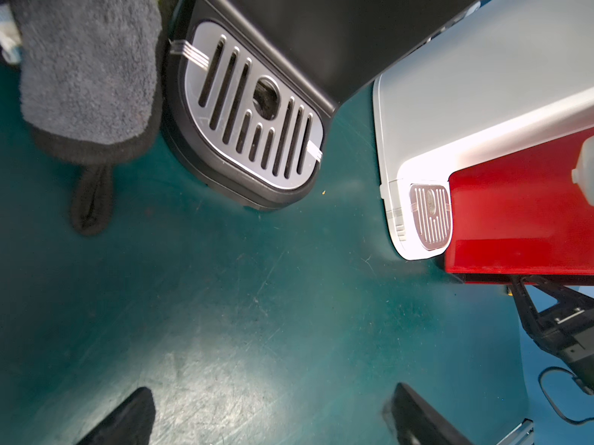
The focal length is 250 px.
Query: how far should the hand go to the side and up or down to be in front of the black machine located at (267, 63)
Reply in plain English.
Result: 3 millimetres to the left and 106 millimetres up.
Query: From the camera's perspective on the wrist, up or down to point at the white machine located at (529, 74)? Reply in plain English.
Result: The gripper should go up.
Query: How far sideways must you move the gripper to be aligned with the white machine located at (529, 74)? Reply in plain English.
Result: Just about 180 millimetres to the right.
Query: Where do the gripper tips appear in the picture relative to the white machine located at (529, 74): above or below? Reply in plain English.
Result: In the picture, the gripper tips are below the white machine located at (529, 74).
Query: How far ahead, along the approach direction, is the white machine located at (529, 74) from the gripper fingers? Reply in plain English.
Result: 142 millimetres more.
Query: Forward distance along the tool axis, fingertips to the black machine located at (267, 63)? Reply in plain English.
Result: That'd be 134 millimetres.
